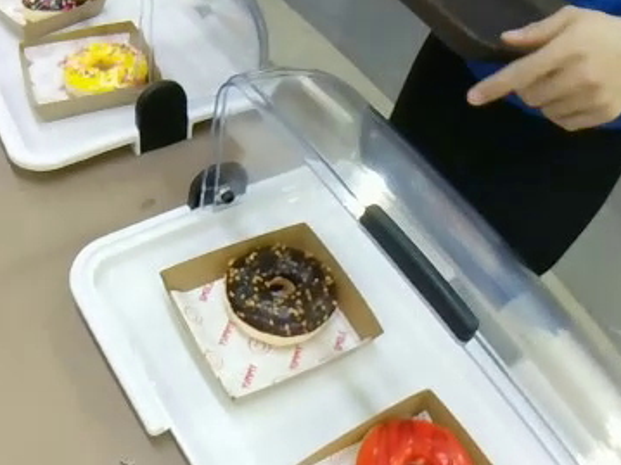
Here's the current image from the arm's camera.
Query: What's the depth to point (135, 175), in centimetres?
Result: 60.5
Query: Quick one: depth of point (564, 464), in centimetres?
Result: 28.7
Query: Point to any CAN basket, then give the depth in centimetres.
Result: Can't see any CAN basket
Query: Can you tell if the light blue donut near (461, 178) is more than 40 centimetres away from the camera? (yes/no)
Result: No light blue donut in view
